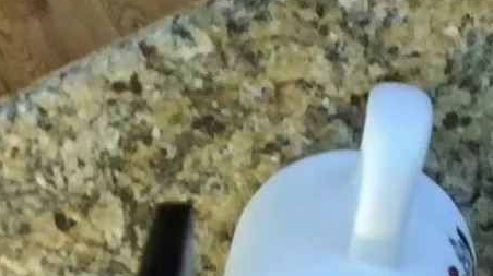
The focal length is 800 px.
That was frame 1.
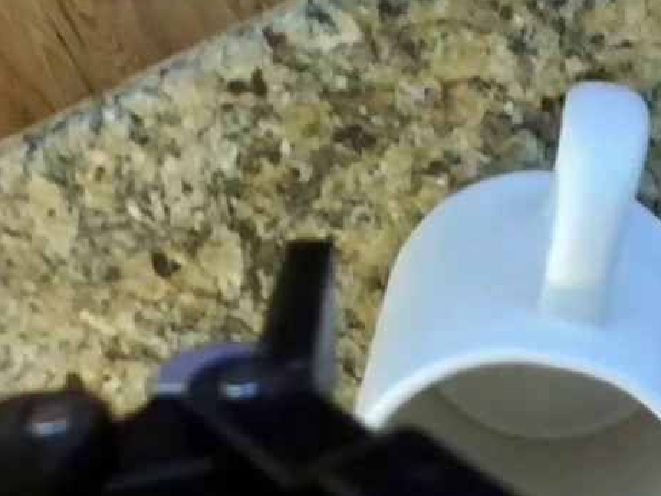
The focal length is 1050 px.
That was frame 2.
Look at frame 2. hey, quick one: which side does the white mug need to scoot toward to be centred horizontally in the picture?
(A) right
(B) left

(B)

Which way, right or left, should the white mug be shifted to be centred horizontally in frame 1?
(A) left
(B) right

(A)

